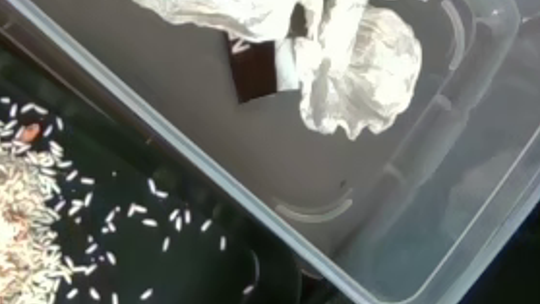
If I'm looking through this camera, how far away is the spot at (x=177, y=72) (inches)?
Roughly 12.1 in
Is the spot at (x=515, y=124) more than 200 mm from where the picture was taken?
Yes
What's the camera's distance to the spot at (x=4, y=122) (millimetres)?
Roughly 287 mm
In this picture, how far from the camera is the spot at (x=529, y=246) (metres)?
Roughly 0.346 m
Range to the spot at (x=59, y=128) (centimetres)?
Roughly 29.3 cm
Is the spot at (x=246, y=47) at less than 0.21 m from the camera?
No
